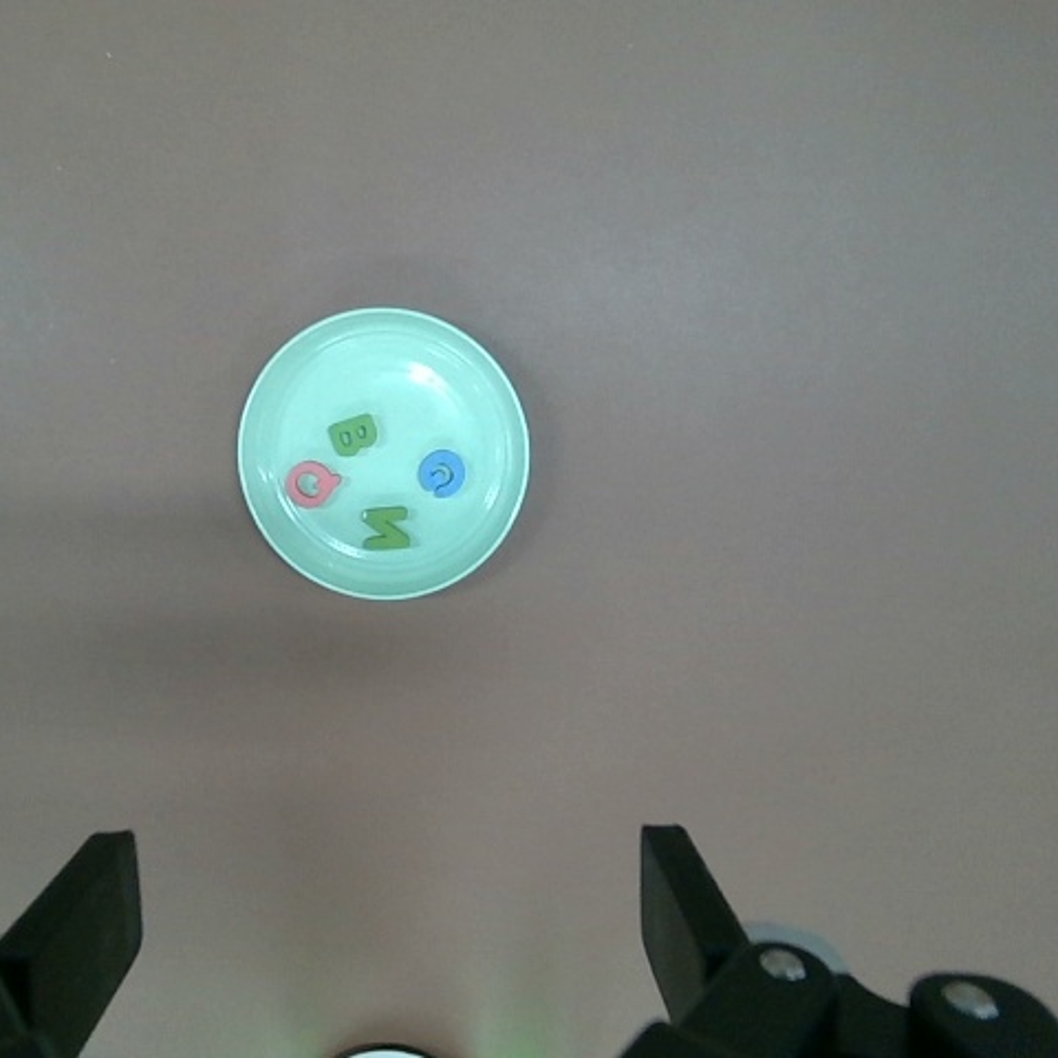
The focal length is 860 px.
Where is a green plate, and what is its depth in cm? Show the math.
Location: (384, 435)
Edge pixels: (383, 309), (383, 598)
Size in pixels = 598 - 309 = 289 px
Actual size ≈ 19.7 cm
Depth = focal length · actual size / size in pixels = 860 · 19.7 / 289 = 58.6 cm
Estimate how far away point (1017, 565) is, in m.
0.598
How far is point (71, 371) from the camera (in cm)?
60.1
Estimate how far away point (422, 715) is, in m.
0.634
